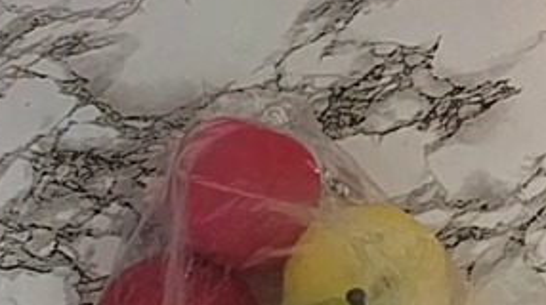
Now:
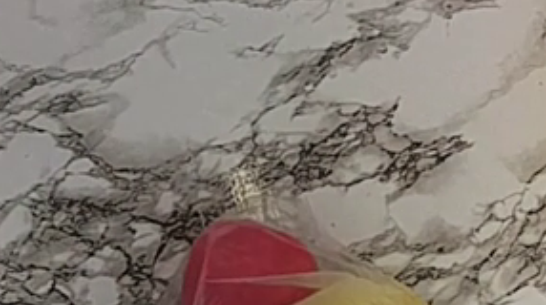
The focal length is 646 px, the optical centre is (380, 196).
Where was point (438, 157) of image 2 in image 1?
[482, 103]
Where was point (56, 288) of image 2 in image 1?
[59, 250]
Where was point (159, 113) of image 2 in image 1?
[172, 54]
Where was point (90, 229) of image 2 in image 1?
[96, 184]
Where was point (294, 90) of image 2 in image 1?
[323, 28]
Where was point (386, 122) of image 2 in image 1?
[425, 64]
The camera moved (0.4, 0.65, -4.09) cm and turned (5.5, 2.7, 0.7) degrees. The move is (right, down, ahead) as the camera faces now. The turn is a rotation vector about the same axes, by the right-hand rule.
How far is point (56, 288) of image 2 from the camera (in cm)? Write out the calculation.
Match in image 1: (59, 250)
Lens distortion: too large to triangulate
Depth by eye ≈ 34.7 cm
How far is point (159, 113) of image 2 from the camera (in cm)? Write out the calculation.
Match in image 1: (172, 54)
Lens distortion: too large to triangulate
Depth by eye ≈ 39.2 cm
